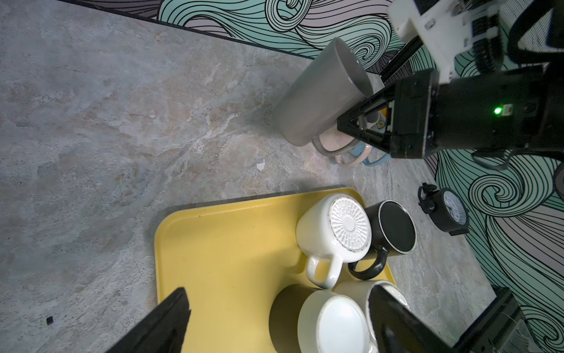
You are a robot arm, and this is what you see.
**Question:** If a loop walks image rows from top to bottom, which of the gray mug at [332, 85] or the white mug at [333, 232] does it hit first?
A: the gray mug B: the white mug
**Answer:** A

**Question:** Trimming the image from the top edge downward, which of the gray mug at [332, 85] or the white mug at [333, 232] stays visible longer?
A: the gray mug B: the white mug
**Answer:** B

